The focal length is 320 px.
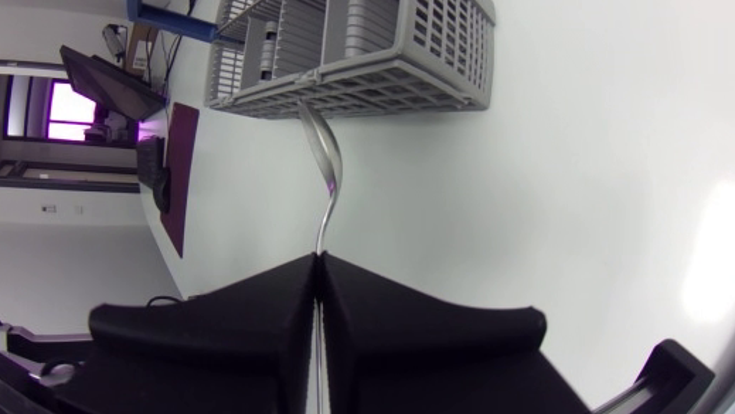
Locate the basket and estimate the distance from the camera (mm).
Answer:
(350, 36), 167 mm

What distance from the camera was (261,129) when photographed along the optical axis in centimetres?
40.6

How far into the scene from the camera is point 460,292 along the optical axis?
0.742 ft

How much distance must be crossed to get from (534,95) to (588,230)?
0.09m

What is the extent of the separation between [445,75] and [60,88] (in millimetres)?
4103

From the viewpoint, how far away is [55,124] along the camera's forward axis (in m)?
2.23

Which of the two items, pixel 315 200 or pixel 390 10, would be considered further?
pixel 315 200

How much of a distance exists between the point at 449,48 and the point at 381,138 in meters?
0.13

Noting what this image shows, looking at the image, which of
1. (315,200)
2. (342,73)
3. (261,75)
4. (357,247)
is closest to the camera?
(342,73)

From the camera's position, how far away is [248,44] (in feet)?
0.74

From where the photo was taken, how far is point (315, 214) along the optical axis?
33.3 cm

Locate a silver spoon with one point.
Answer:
(325,163)

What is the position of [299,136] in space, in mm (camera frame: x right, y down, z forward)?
(-75, -78, 349)

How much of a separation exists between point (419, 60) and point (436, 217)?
0.440 ft

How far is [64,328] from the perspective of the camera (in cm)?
125.6

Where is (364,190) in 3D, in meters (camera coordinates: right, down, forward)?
(-0.002, -0.014, 0.288)

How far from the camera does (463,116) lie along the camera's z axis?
22.2 cm

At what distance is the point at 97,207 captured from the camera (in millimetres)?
2073
